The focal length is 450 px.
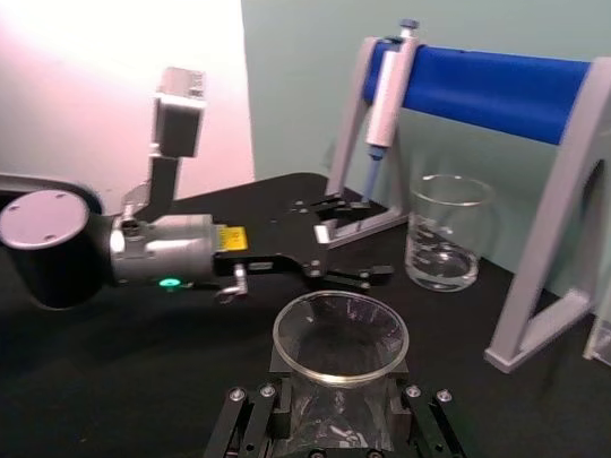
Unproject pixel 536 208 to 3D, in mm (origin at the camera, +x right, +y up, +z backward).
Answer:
(266, 23, -503)

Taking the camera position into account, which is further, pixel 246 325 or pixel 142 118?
pixel 142 118

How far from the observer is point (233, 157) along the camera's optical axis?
3.615ft

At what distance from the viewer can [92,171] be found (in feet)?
3.12

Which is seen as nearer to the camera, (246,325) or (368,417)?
(368,417)

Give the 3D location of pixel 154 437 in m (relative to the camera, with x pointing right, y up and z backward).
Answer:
(-0.118, -0.163, -0.355)

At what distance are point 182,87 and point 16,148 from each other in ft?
2.58

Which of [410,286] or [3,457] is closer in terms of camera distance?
[3,457]

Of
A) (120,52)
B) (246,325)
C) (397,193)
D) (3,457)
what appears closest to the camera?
(3,457)

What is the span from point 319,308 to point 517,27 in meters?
0.44

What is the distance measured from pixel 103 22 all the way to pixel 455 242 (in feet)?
2.50

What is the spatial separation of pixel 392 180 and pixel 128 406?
45.0 centimetres

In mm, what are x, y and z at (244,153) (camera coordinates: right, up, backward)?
(-150, 189, -1110)

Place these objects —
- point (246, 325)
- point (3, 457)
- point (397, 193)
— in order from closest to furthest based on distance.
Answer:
point (3, 457), point (246, 325), point (397, 193)

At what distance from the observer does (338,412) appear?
0.15 m

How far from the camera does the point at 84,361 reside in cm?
42.8

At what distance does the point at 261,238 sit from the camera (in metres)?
0.37

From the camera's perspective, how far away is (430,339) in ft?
1.46

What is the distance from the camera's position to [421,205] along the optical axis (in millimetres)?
482

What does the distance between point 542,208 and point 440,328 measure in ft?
0.54

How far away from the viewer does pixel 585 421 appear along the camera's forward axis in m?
0.36

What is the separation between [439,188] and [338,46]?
33.0 cm

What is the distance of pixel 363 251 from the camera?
60.2cm
